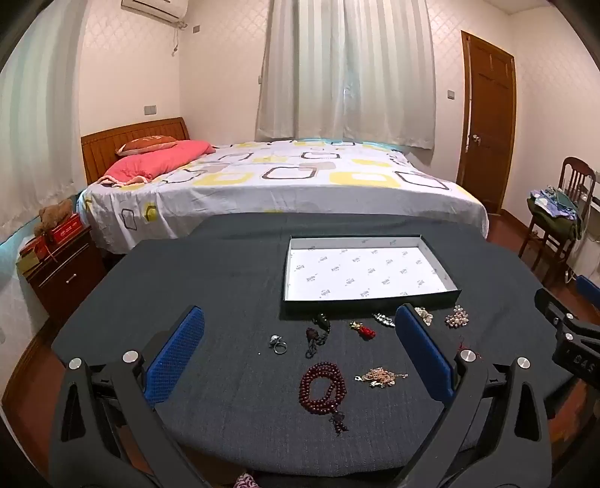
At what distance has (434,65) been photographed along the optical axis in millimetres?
1414

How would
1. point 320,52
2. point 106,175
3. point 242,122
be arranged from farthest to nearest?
point 242,122, point 320,52, point 106,175

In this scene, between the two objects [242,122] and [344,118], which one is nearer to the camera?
[344,118]

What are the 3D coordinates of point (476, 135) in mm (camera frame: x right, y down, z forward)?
(1814, -1100, 1679)

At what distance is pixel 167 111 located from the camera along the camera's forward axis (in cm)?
174.4

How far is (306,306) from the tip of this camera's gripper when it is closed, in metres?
0.24

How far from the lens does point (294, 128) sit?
75.82 inches

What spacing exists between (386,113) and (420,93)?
42.5 cm

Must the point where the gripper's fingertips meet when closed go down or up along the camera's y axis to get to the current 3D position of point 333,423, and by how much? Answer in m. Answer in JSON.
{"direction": "down", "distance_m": 0.180}

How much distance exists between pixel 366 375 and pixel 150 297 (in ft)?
1.39

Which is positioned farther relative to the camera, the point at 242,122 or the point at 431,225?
the point at 242,122

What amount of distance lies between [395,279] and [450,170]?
221.5 cm

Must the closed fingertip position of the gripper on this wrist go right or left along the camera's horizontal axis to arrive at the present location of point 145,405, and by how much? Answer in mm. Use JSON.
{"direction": "left", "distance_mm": 45}

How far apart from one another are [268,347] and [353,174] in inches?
29.65

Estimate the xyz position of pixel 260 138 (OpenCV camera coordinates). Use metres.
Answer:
(-0.377, -0.984, 2.016)

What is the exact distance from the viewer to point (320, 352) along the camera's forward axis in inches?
12.11

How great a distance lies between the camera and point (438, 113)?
1691 millimetres

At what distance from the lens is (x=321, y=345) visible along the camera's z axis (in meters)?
0.32

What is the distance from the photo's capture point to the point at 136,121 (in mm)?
1383

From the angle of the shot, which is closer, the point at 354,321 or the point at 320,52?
the point at 354,321

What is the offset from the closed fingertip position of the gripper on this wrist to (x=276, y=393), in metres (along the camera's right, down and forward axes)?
(-0.030, 0.159, 0.120)

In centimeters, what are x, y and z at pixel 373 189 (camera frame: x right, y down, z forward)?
(24.6, -17.9, 73.8)

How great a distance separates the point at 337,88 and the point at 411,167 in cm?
102.6

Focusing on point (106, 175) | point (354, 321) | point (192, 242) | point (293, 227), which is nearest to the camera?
point (354, 321)

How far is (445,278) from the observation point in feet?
1.34

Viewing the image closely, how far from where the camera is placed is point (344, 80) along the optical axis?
1.64 metres
